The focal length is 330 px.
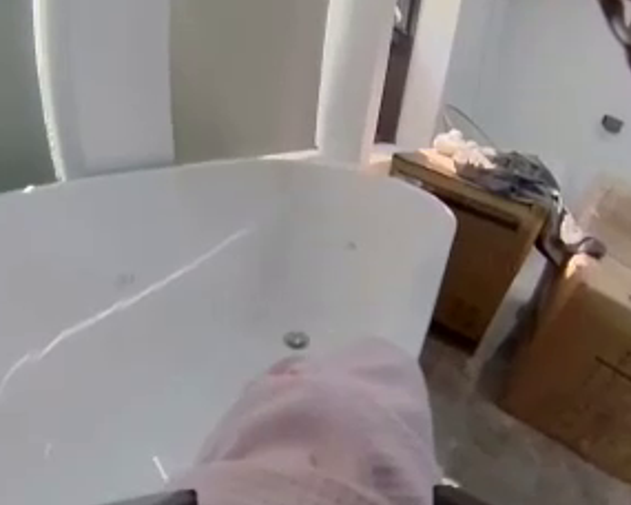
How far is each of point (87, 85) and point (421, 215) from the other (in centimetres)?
72.0

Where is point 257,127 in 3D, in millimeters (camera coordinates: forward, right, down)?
(1166, -197, -440)

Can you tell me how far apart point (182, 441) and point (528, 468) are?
899mm

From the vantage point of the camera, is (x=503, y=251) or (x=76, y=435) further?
(x=503, y=251)

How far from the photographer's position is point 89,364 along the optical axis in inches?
21.23

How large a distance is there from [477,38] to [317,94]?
59.74 inches

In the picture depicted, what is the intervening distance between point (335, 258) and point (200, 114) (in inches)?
22.80

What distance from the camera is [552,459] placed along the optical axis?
2.369 feet

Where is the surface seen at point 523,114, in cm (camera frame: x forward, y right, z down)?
(273.9, 183.3, -131.8)

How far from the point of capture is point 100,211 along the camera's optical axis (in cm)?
58.9

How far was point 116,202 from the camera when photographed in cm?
61.3

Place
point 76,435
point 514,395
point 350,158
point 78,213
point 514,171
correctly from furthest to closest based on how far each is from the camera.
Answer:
point 350,158 → point 514,171 → point 514,395 → point 78,213 → point 76,435

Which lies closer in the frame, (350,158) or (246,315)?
(246,315)

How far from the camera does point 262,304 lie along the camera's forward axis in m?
0.91

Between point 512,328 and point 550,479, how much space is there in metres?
0.63

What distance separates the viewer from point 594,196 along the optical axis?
3.185 ft

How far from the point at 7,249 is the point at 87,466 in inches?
15.51

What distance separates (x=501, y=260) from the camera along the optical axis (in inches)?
34.37

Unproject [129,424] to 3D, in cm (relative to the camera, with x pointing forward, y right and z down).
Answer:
(51.3, -35.1, 30.4)

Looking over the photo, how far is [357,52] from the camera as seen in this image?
1.23 metres

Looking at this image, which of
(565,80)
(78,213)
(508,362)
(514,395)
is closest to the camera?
(78,213)

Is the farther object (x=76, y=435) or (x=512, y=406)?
(x=512, y=406)

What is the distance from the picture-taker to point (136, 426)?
1.694ft
